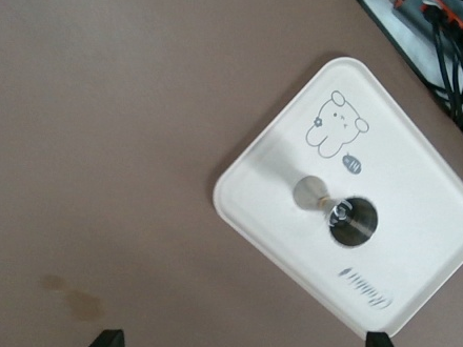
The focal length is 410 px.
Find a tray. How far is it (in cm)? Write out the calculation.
Location: (436, 249)
Opposite edges: (289, 274), (422, 134)
Apparent size = √((422 − 289)² + (274 − 134)²) = 193 px
Real size ≈ 22.4 cm
Distance = focal length × real size ÷ apparent size = 410 × 22.4 ÷ 193 = 47.6 cm
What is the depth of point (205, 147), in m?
0.427
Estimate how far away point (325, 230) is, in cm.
47.8
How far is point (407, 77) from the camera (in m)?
0.454
